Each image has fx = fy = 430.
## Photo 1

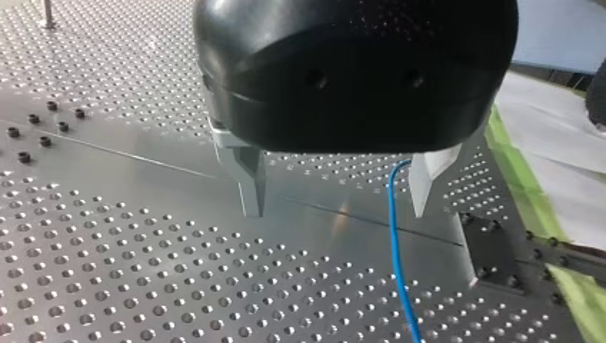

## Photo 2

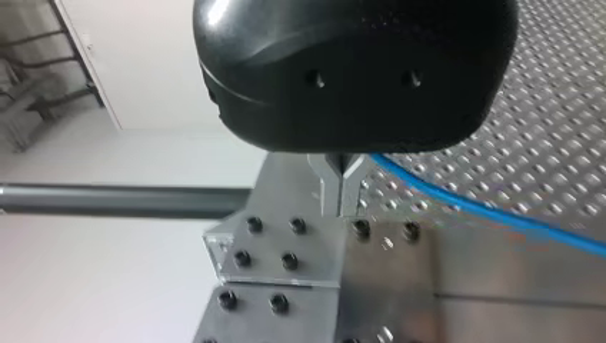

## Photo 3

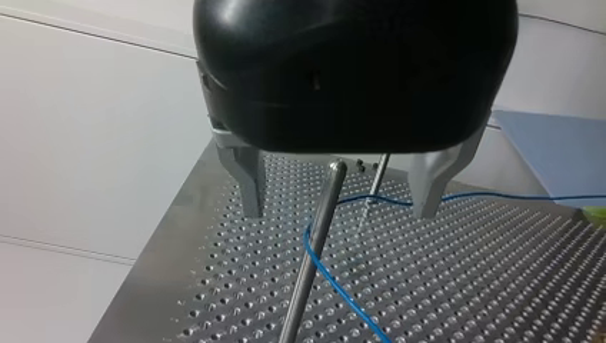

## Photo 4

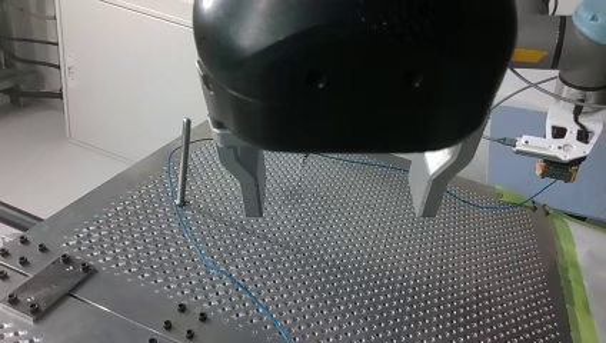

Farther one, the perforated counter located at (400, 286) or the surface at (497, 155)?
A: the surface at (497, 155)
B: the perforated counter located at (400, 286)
A
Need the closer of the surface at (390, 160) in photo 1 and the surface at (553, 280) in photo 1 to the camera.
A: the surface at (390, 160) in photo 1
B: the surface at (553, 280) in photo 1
B
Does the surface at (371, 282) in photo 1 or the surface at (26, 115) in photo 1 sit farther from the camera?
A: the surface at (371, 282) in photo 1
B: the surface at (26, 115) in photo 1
B
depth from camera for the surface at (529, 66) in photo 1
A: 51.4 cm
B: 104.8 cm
B
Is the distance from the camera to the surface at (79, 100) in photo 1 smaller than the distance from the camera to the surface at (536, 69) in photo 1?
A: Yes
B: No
A
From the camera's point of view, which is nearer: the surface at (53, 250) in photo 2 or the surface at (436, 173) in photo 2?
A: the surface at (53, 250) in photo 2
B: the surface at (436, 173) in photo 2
B
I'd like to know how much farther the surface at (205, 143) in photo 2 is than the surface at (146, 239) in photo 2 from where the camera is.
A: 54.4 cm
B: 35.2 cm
B
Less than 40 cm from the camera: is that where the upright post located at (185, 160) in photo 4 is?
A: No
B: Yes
A
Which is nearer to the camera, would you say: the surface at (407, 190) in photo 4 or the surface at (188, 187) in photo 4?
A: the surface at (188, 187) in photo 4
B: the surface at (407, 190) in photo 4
A
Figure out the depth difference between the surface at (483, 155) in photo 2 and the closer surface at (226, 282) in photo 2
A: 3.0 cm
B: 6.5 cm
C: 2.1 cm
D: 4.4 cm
B
